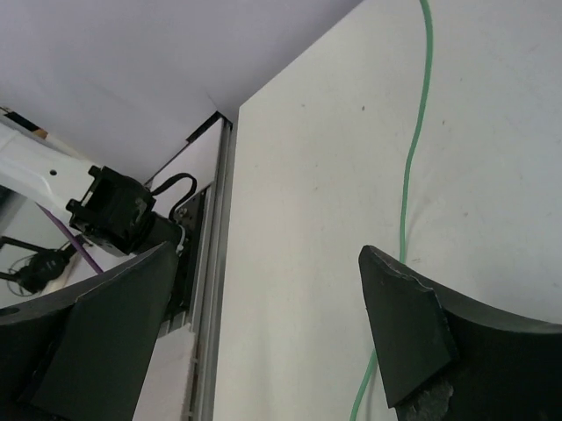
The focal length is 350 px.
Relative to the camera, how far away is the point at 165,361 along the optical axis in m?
0.377

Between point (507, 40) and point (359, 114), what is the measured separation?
0.141 meters

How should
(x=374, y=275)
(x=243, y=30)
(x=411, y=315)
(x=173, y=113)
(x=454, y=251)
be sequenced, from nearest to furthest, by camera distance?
(x=411, y=315), (x=374, y=275), (x=454, y=251), (x=243, y=30), (x=173, y=113)

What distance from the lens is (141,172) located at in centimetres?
77.4

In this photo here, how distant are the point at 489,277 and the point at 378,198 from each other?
11.2 cm

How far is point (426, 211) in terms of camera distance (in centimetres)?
25.2

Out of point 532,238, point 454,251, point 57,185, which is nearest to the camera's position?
point 532,238

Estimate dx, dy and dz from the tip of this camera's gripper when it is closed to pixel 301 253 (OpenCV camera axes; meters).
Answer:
(0.025, 0.019, 0.171)

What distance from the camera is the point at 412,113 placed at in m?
0.317

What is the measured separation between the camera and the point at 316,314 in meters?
0.272

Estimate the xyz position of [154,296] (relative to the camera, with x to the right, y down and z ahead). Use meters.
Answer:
(-0.047, 0.030, 0.127)

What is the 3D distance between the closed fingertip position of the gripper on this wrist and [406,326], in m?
0.069

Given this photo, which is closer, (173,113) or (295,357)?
(295,357)

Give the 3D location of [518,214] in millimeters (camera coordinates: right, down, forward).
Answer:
(144, -1, 207)

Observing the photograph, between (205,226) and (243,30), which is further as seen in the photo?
(243,30)

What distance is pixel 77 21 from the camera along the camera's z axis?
0.552 metres

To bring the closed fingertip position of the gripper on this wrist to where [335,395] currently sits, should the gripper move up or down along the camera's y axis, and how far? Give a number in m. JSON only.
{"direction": "down", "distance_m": 0.103}

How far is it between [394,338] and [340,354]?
0.480 feet

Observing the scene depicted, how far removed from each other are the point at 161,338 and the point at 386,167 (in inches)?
12.68

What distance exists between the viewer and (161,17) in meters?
0.554

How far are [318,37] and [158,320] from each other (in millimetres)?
586

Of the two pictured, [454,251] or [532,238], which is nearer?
[532,238]

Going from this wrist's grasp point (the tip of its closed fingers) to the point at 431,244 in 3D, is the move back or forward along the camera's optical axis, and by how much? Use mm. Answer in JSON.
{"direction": "forward", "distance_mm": 87}

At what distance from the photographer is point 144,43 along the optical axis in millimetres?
581

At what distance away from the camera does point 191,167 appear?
25.17 inches

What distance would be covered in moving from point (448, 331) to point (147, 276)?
9.4cm

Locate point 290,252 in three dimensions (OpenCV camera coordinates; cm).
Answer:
(0.9, 3.5, 33.3)
